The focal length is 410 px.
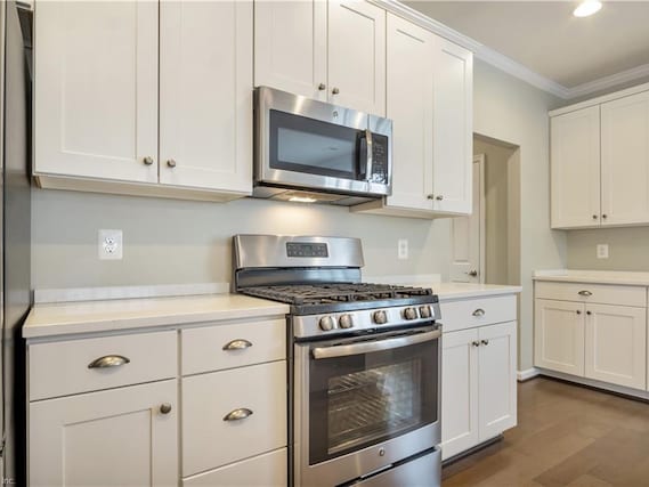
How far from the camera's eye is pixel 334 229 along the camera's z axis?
2.35 meters

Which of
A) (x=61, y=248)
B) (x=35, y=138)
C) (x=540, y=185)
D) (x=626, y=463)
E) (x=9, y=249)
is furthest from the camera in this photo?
(x=540, y=185)

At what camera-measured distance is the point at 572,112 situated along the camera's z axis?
3621 millimetres

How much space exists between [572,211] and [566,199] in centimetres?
13

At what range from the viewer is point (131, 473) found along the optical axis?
122cm

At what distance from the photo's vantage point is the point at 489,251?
3907mm

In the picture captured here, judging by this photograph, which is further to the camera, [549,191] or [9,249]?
[549,191]

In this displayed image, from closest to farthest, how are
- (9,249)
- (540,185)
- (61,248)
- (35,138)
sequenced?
(9,249) → (35,138) → (61,248) → (540,185)

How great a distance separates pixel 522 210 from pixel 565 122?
3.14 feet

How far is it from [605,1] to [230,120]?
2.52 meters

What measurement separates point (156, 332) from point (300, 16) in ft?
4.91

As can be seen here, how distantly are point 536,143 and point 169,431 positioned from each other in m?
3.74

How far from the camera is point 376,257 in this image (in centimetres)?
253

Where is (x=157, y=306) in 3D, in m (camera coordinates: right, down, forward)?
(-0.59, 0.22, 1.47)

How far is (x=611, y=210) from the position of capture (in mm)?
3344

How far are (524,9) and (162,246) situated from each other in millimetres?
2658

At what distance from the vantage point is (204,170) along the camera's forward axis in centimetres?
164

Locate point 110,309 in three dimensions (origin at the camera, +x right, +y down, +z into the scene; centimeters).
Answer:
(-72, 22, 139)

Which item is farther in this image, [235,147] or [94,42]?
[235,147]

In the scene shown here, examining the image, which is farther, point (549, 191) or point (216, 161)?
point (549, 191)

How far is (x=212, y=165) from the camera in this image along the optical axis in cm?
166

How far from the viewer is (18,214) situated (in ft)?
3.97

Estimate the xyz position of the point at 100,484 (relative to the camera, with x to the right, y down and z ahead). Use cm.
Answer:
(-63, 68, 118)
